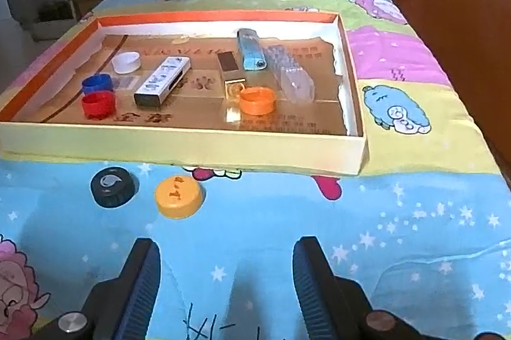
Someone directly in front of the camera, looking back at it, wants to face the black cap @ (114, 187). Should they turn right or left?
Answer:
right
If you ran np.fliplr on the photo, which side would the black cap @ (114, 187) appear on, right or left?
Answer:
right
